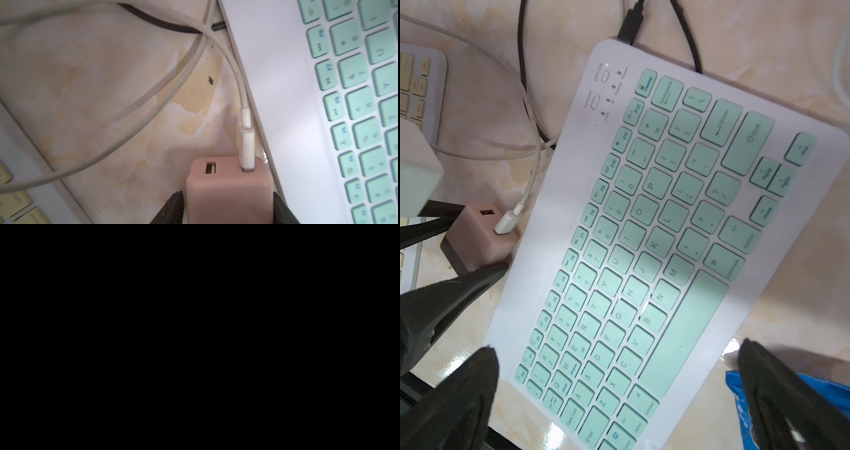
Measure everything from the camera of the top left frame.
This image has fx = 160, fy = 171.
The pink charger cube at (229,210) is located 26 mm from the end effector's fingertips.
